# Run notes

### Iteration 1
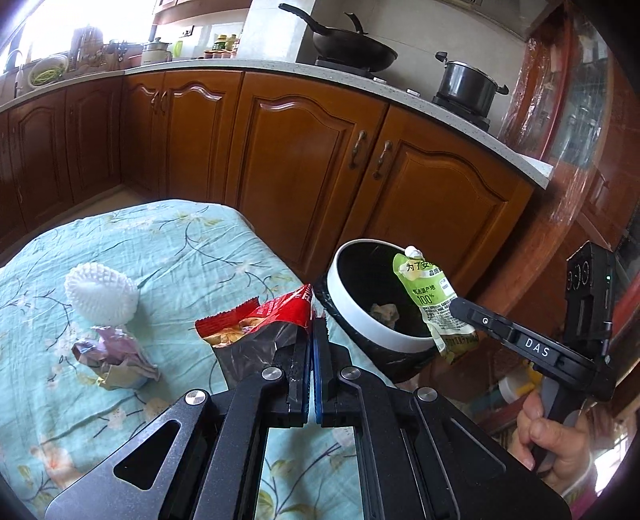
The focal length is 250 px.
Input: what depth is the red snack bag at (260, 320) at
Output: approx. 12.6 centimeters
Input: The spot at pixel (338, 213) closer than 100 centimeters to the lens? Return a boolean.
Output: true
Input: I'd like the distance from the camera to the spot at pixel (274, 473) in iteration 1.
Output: approx. 13.9 centimeters
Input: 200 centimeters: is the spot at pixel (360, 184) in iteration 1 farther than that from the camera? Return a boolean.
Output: false

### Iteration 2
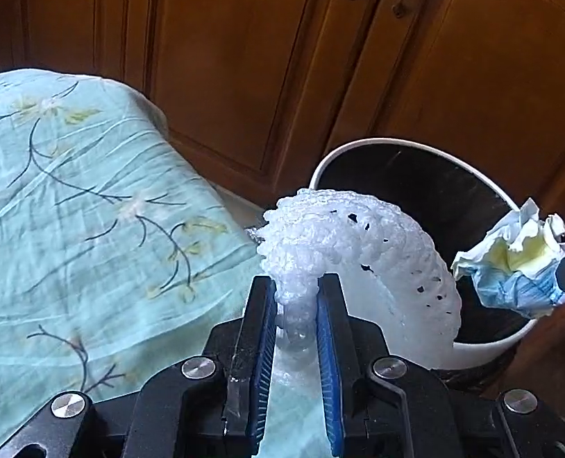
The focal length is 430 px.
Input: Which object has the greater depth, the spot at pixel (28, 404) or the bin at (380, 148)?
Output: the bin at (380, 148)
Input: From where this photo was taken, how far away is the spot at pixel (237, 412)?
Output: approx. 7.5 centimeters
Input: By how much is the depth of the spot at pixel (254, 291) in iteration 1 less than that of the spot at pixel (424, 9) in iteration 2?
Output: 22.0 centimeters
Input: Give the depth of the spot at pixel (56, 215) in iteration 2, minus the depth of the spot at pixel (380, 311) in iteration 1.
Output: -16.6 centimeters
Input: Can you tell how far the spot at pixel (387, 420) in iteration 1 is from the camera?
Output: approx. 5.7 centimeters
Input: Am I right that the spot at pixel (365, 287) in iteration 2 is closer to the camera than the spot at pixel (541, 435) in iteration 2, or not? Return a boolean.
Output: false
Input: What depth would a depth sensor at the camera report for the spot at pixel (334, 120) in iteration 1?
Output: approx. 57.2 centimeters
